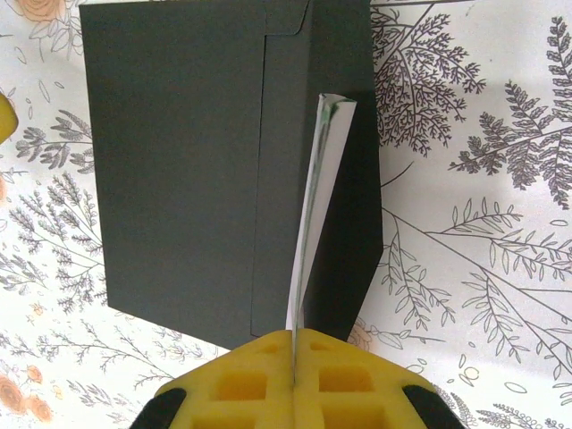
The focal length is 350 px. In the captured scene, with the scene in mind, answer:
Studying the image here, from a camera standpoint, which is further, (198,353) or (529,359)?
(198,353)

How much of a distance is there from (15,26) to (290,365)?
24.0 cm

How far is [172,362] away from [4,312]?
0.557ft

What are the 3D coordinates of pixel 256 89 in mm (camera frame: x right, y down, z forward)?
(-14, -54, 151)

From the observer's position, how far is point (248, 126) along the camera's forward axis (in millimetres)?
156

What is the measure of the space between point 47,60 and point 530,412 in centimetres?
29.2

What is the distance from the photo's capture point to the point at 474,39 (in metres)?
0.117

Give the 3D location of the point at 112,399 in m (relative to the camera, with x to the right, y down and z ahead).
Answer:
(-0.130, 0.136, 0.254)

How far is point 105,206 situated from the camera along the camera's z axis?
7.94 inches

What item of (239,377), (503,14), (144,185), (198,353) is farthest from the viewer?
(198,353)

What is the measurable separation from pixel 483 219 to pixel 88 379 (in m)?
0.284

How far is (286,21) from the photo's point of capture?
13.8cm

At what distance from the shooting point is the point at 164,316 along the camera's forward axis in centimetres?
20.8

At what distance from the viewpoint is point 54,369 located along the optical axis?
0.273 meters

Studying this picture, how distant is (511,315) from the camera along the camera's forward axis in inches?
5.33

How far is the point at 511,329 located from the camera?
0.137 meters

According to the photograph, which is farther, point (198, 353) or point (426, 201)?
point (198, 353)

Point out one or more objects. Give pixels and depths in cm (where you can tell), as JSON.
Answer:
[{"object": "letter", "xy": [313, 223]}, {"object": "envelope", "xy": [180, 179], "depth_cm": 17.7}]
